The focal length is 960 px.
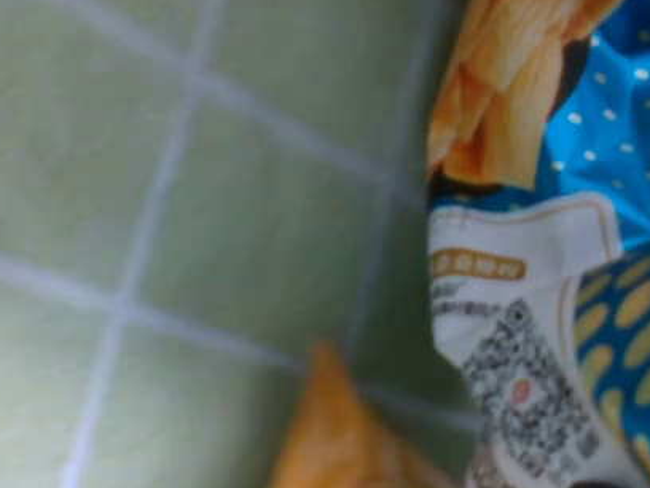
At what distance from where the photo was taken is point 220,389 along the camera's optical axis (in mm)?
179

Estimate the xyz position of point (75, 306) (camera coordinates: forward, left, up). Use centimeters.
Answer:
(15.9, 4.1, -1.0)

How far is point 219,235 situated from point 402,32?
2.59 inches

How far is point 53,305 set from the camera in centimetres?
15.7

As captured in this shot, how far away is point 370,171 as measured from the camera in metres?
0.206

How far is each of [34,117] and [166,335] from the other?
43mm

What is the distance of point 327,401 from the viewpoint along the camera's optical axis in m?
0.181

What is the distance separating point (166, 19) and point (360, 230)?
0.060 metres

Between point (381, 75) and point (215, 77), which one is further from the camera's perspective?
point (381, 75)

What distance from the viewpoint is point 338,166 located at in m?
0.200

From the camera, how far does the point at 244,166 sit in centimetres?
18.3

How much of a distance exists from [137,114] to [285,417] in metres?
0.065

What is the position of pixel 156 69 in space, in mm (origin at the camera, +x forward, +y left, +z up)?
(170, 29, 30)

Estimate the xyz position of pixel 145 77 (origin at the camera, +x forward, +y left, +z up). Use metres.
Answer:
(0.169, 0.031, 0.029)

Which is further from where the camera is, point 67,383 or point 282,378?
point 282,378

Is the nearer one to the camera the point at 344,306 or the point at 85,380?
the point at 85,380

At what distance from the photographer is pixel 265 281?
0.186 metres

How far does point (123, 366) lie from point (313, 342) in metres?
0.043

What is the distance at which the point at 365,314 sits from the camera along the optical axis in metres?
0.204

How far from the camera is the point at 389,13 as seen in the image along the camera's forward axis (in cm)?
20.9

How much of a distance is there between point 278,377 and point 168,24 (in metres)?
0.069
